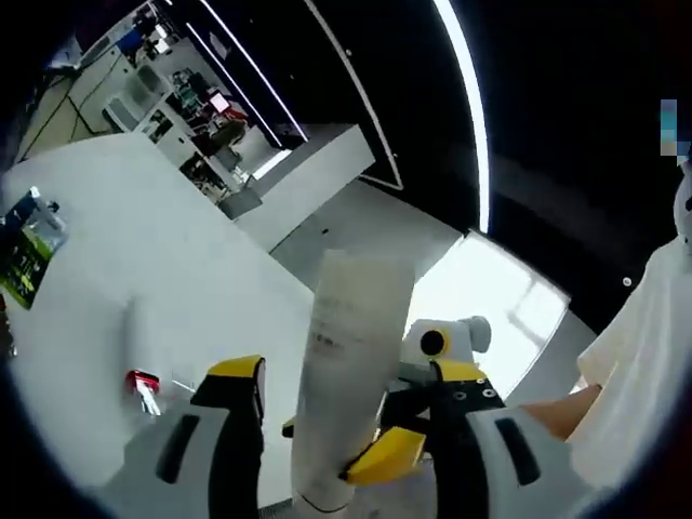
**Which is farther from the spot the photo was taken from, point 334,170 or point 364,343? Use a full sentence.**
Ranking point 334,170 and point 364,343 by depth, the farther comes out as point 334,170.

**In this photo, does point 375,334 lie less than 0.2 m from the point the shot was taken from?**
Yes.

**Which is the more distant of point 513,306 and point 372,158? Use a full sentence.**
Between point 513,306 and point 372,158, the object deeper in the scene is point 372,158.

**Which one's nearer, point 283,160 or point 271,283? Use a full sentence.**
Between point 283,160 and point 271,283, the one that comes first in depth is point 271,283.

